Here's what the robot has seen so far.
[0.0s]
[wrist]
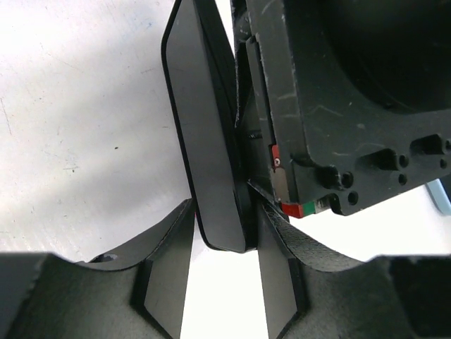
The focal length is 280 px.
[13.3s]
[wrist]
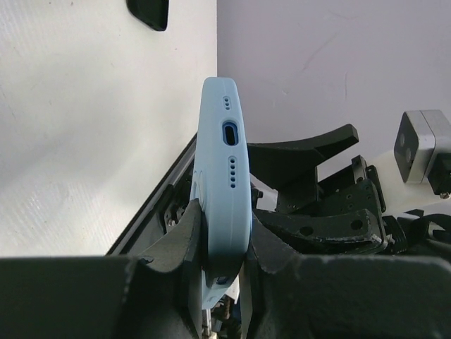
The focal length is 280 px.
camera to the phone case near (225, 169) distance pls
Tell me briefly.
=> The phone case near (225, 169) sits about 3.6 inches away.
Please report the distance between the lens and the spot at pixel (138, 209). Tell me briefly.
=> 16.1 inches.
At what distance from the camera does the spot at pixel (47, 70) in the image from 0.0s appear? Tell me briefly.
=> Depth: 7.3 inches.
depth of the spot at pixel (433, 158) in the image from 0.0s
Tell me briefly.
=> It's about 3.8 inches away.
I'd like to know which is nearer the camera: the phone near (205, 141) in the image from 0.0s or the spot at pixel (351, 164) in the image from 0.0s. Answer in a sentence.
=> I'd say the spot at pixel (351, 164) in the image from 0.0s.
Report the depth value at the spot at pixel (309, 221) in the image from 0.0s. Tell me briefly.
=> It's about 8.8 inches away.
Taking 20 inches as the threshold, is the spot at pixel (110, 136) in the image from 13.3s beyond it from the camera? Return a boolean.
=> False
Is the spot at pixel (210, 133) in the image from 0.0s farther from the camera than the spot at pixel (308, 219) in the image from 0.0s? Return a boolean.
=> False
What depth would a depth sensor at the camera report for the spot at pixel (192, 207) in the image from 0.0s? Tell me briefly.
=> It's 5.7 inches away.
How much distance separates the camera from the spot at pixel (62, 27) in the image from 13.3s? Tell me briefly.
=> Maybe 8.8 inches.
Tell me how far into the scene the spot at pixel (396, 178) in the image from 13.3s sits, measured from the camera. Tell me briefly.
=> I'd say 8.2 inches.
